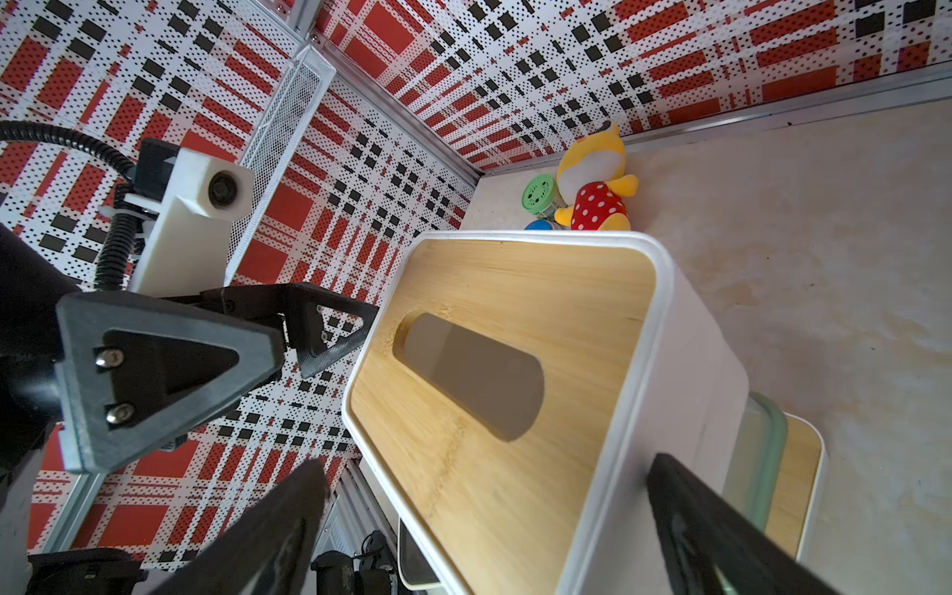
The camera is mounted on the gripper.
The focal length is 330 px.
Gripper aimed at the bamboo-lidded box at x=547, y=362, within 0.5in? No
